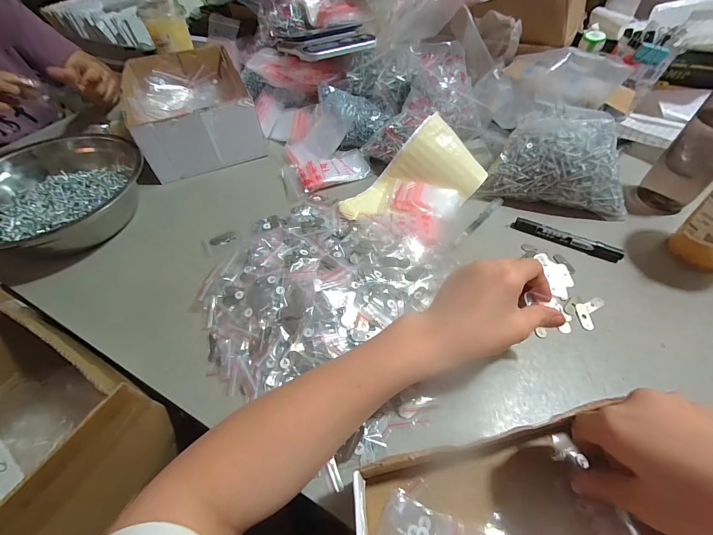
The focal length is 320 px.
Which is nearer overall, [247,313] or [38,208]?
[247,313]

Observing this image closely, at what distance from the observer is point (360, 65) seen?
1.908ft

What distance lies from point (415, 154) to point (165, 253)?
14.88 inches

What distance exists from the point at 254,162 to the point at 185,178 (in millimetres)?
118

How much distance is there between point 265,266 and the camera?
38.9cm

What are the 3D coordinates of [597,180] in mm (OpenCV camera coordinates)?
(327, -117, 436)

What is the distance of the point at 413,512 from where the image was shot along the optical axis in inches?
10.33

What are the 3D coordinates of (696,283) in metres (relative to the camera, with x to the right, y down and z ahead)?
(0.425, 0.020, 0.403)

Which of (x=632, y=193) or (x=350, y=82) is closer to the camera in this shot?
(x=632, y=193)

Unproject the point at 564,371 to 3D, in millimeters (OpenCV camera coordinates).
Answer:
(218, 109, 338)

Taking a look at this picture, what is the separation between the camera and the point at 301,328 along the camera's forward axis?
0.34 metres

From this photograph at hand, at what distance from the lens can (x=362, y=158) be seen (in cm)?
55.2

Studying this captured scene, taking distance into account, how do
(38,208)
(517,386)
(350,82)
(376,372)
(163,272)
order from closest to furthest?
(376,372) < (517,386) < (163,272) < (38,208) < (350,82)

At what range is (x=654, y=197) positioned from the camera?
473mm

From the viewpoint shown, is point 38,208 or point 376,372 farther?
point 38,208

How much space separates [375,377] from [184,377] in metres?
0.21

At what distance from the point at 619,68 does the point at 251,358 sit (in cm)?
57.8

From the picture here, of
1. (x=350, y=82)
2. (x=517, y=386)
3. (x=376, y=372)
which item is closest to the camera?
(x=376, y=372)

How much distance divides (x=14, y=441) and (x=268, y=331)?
395mm

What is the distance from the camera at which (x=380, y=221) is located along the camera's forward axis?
0.46 metres

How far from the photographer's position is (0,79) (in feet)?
1.51

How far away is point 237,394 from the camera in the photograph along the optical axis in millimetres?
325
